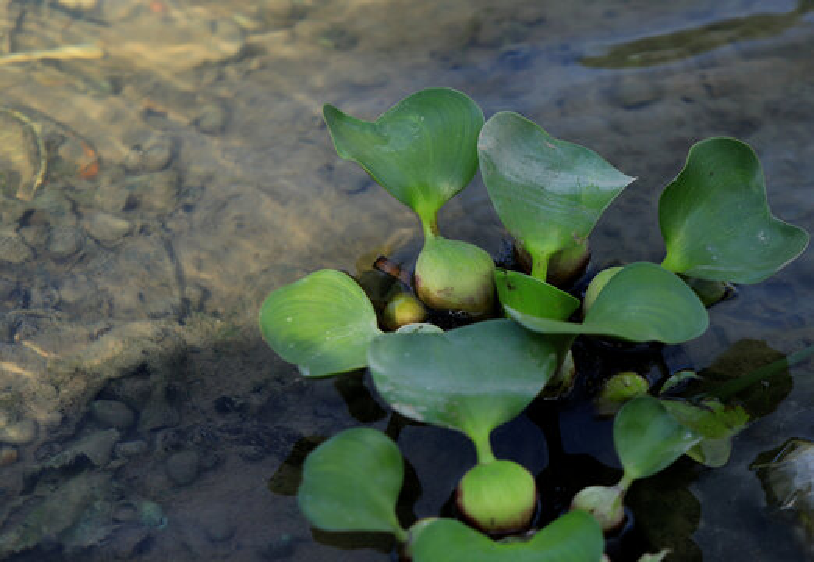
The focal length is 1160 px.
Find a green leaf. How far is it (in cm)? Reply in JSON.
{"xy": [633, 309], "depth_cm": 38.0}
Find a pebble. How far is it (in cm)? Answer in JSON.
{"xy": [155, 191], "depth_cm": 56.3}
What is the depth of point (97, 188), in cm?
56.5
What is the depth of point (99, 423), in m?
0.45
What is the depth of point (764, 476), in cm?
40.9
